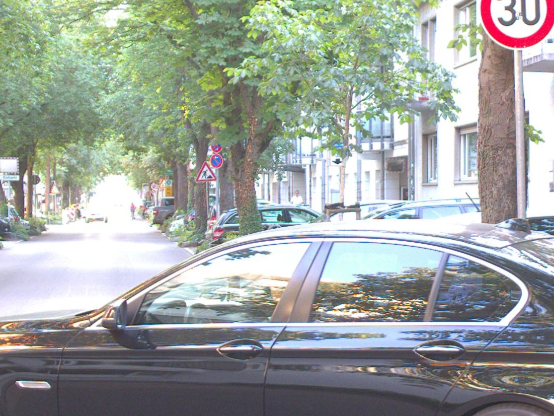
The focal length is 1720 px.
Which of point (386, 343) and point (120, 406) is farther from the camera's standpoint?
point (120, 406)

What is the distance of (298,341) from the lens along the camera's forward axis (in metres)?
7.97

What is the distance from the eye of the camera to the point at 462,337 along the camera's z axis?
24.9 ft

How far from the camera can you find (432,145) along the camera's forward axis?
51.9 meters

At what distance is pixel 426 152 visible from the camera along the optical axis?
52.4 m

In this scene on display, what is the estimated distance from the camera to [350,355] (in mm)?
7715

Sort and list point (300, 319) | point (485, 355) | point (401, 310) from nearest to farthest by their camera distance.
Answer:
point (485, 355) → point (300, 319) → point (401, 310)

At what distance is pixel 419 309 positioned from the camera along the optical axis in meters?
9.32

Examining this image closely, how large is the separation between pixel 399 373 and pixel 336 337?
1.28 ft

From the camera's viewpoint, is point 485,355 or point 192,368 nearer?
point 485,355

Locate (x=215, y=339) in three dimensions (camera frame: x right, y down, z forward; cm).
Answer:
(-29, 61, 809)

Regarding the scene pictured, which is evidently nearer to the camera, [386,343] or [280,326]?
[386,343]

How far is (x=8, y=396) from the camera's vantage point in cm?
841

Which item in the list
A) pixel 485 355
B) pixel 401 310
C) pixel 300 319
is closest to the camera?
pixel 485 355

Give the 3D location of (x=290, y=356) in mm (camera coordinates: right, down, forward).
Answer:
(60, 672, 7874)

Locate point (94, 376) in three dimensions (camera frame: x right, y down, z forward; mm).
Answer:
(-882, 812, 8368)

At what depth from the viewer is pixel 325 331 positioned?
794cm

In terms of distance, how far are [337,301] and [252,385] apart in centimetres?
55

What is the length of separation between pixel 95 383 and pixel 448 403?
5.99 feet

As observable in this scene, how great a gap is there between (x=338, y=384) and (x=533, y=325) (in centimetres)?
91

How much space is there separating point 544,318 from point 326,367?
39.5 inches

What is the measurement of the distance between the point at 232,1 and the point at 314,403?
96.1 ft

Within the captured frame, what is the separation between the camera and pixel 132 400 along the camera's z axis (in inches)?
323
